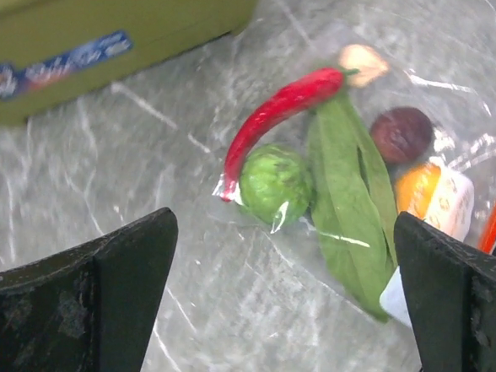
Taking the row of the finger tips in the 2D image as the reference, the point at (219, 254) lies below it.
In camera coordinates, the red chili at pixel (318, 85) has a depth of 32.9 cm.
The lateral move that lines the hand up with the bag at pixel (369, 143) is 7.1 cm right.
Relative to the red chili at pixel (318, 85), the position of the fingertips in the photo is lower.
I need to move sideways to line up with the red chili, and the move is 2.2 cm right.
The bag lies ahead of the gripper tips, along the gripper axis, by 15.5 cm.
